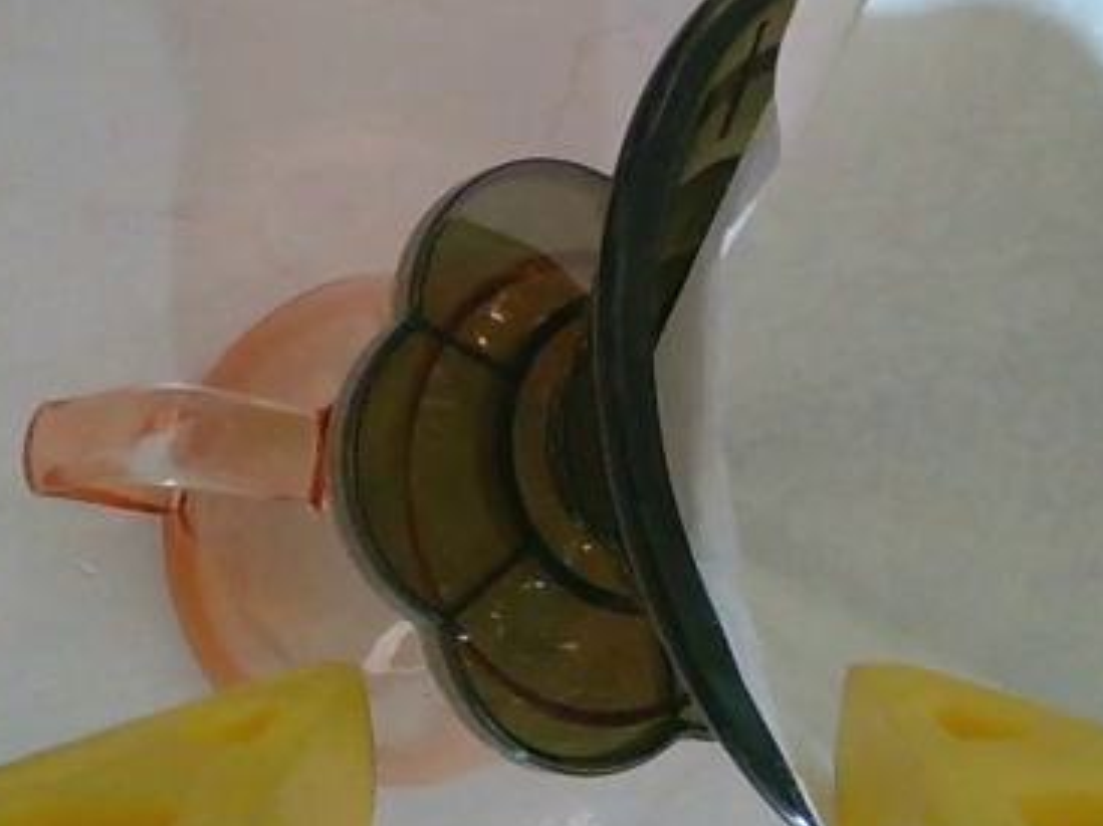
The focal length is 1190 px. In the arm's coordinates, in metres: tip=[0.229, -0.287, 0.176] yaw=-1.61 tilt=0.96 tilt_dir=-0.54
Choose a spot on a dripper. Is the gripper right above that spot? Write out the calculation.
Dripper: at (528, 526)
Where the gripper would land: (126, 718)
Gap right in the image: about 0.032 m
Gap up in the image: about 0.026 m
Image right, in the arm's axes = (cos(yaw), sin(yaw)) = (cos(-1.61), sin(-1.61)) = (-0.039, -0.999)
Image up, in the arm's axes = (-sin(yaw), cos(yaw)) = (0.999, -0.039)
Move = gap right * image right + gap up * image up = 0.032 * (-0.039, -0.999) + 0.026 * (0.999, -0.039) = (0.025, -0.033) m
Goal = tip + move = (0.229, -0.287) + (0.025, -0.033) = (0.254, -0.320) m
Distance to move = sqrt(0.025^2 + (-0.033)^2) = 0.041 m
Lined up (within 0.02 m)? 0.041 >= 0.02, so no
